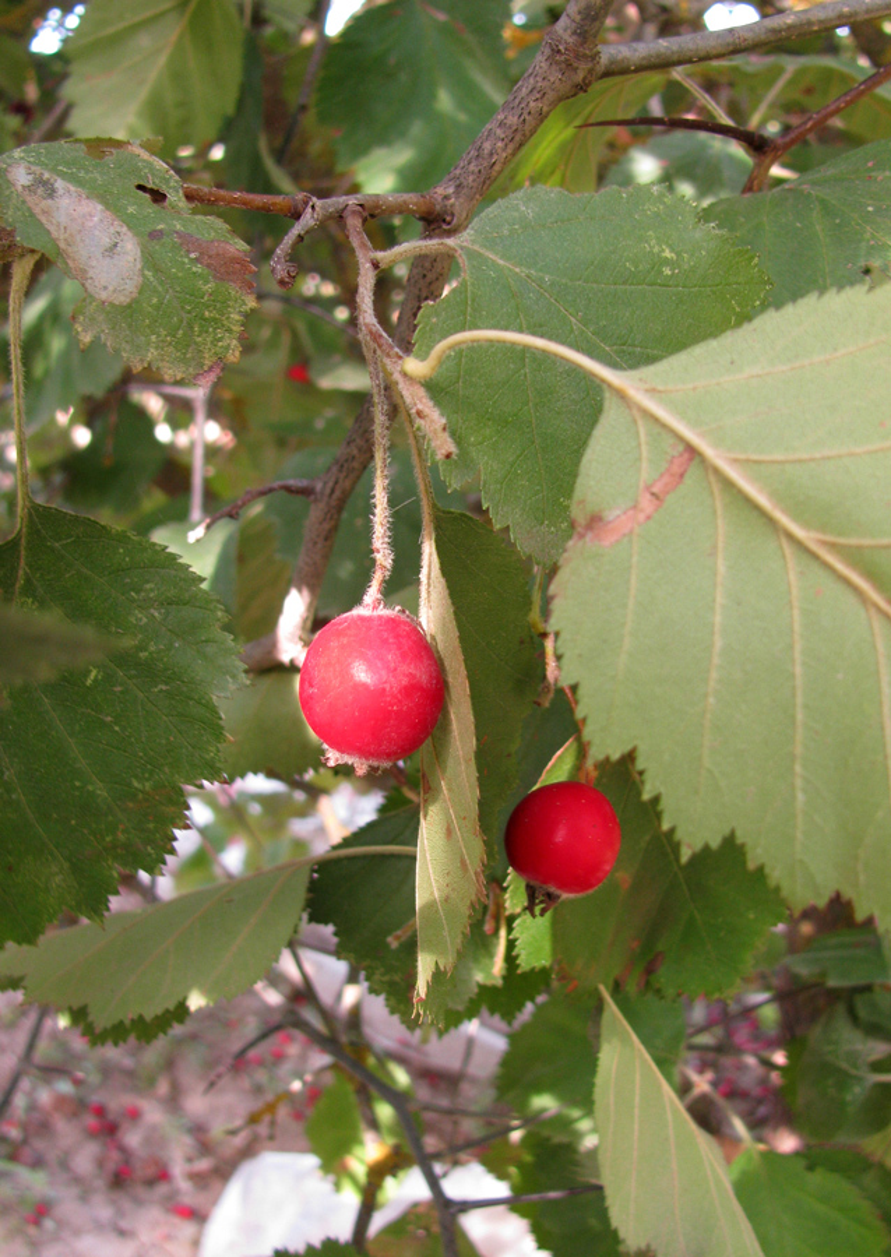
**Does the camera see the serrated leaf at (446, 802) at a greater distance than the brown branch at (689, 126)? Return JSON.**
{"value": false}

**How far back from the lens is the spot at (855, 430)? Report lengths in cm. Roughly is fine. Return JSON.**
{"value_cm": 14}

**How far back from the lens is the red hawthorn fruit at (370, 687)? Report lengths in cm. Roughly is fine. Return JSON.**
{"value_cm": 15}

**Out of the spot at (691, 492) and the spot at (180, 299), which is closer in? Return JSON.**
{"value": "spot at (691, 492)"}

**Compute the depth of the dark green leaf at (580, 307) in camera coordinates. Report lengths in cm. Roughly is fine. Return JSON.**
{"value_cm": 17}

**Would the spot at (25, 232) be more than 10 cm from the camera in this shot? Return JSON.**
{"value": true}

